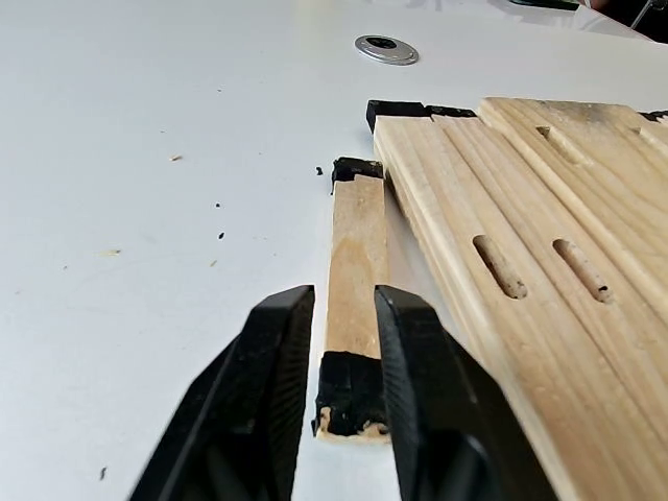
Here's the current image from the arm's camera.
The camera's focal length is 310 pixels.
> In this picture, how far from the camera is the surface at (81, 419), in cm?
Around 9.4 cm.
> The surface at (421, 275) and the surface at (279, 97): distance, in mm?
Around 165 mm.
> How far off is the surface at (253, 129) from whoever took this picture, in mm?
Around 191 mm.
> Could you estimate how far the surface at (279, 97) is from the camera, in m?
Around 0.219 m.
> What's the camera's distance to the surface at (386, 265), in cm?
Around 12.4 cm.
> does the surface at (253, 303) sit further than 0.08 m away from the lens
Yep.
